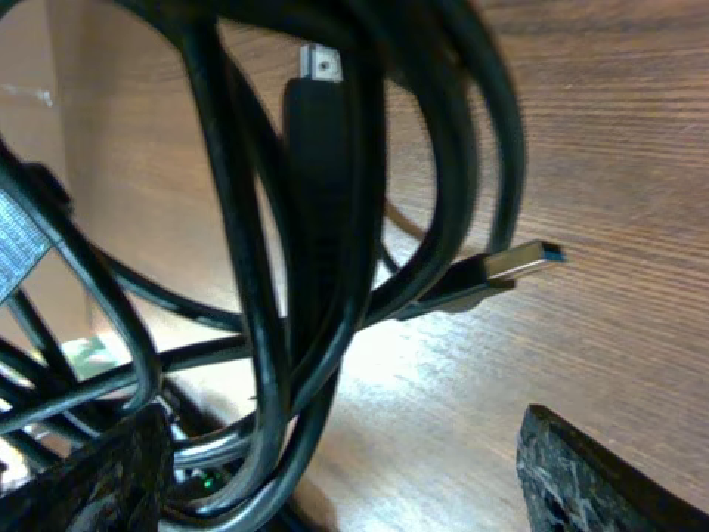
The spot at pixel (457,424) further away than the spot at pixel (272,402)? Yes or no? yes
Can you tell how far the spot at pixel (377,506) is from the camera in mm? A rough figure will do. 295 mm
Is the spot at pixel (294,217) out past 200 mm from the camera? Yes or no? no
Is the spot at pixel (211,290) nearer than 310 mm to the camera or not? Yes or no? no
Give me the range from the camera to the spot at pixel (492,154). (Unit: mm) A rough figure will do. 195 mm
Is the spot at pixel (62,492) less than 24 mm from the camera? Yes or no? no
